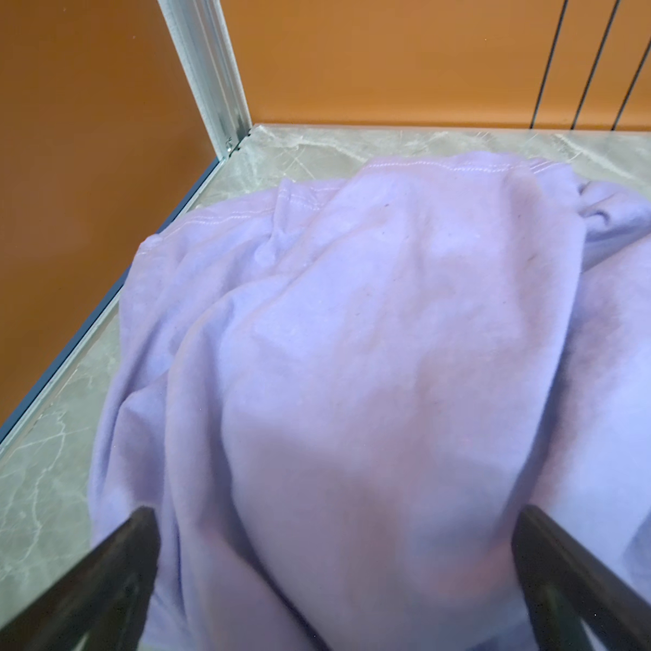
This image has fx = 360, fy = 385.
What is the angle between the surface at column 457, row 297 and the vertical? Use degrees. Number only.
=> 73
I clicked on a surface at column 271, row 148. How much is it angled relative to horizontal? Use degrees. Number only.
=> 0
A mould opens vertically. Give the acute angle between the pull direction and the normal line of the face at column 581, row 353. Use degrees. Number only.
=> 40
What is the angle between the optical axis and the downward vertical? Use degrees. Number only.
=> 38
